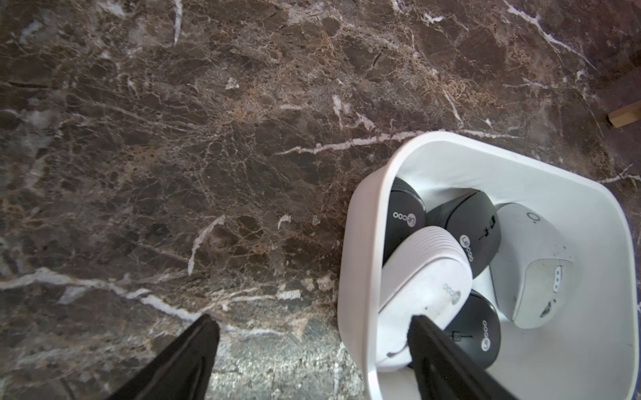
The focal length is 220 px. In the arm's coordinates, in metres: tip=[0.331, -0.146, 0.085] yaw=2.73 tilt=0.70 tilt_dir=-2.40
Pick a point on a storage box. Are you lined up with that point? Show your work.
Storage box: pixel (575, 359)
Where the gripper would land if lowered vertically: (282, 290)
Error right in the image: about 0.250 m
Error up in the image: about -0.063 m
Image right, in the arm's axes = (cos(yaw), sin(yaw)) = (cos(2.73), sin(2.73)) = (-0.916, 0.400)
Image up, in the arm's axes = (-sin(yaw), cos(yaw)) = (-0.400, -0.916)
Move = error right * image right + error up * image up = 0.250 * (-0.916, 0.400) + (-0.063) * (-0.400, -0.916) = (-0.204, 0.158) m
New position = tip + move = (0.331, -0.146) + (-0.204, 0.158) = (0.127, 0.012) m
Distance to move = sqrt((-0.204)^2 + 0.158^2) = 0.258 m
Lined up (within 0.02 m)? 0.258 >= 0.02, so no
